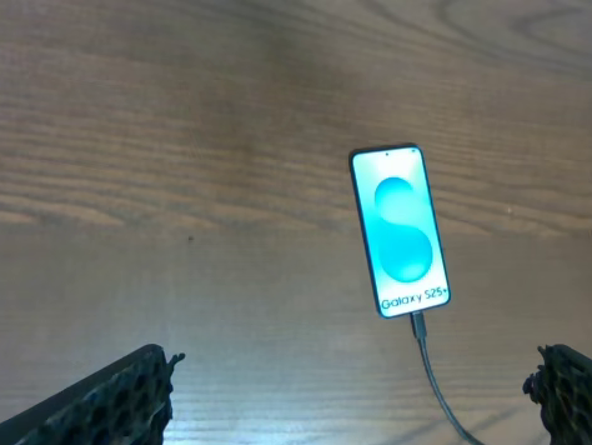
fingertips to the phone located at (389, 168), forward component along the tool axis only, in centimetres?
30 centimetres
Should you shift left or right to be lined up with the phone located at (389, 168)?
right
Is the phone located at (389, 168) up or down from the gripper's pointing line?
down
